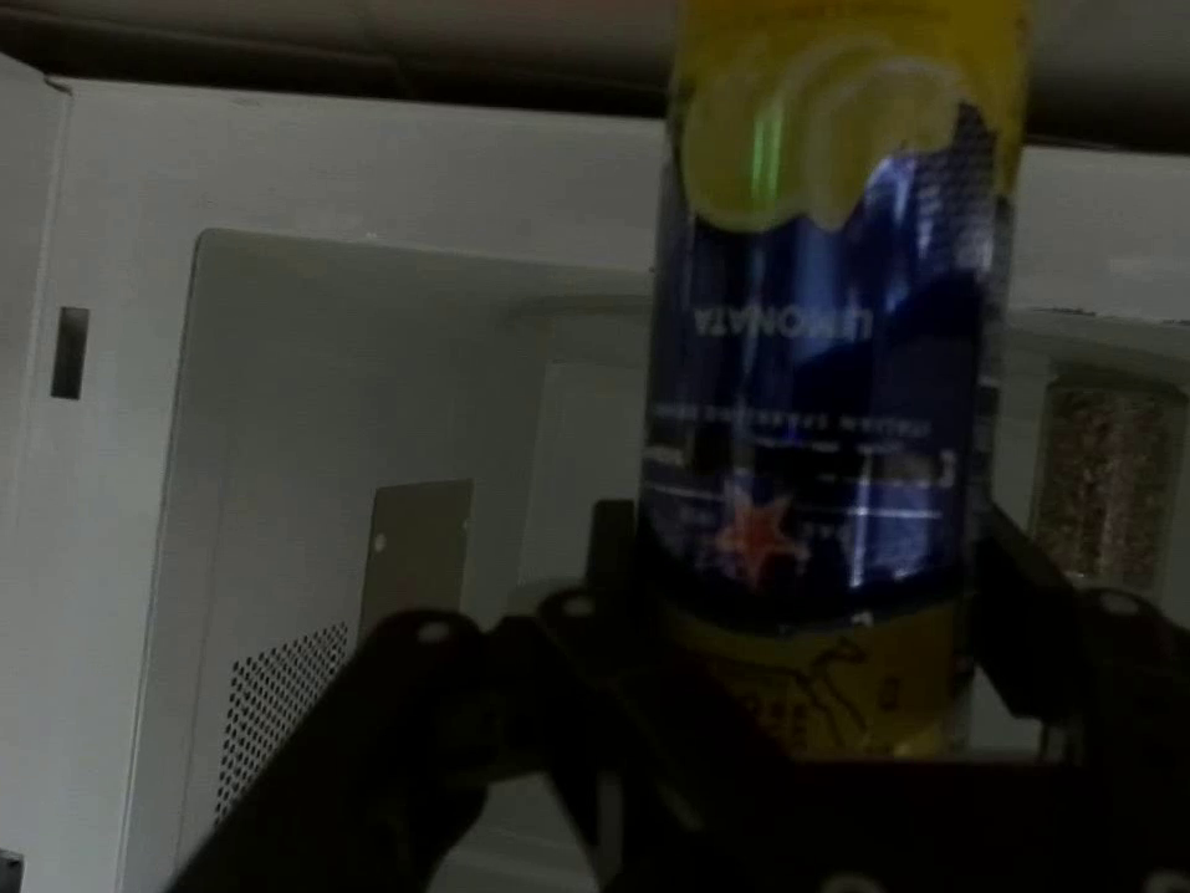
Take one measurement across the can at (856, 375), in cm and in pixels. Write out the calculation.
Actual size: about 5.0 cm
Edge pixels: (652, 359), (997, 386)
Size in pixels = sqrt((997 - 652)^2 + (386 - 359)^2) = 346 px
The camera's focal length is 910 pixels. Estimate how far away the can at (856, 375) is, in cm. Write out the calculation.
Depth = focal length * actual size / size in pixels = 910 * 5.0 / 346 = 13.2 cm
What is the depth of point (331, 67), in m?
0.256
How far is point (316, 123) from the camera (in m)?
0.232
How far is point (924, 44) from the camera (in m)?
0.121
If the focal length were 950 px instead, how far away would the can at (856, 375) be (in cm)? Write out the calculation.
Depth = focal length * actual size / size in pixels = 950 * 5.0 / 346 = 13.7 cm
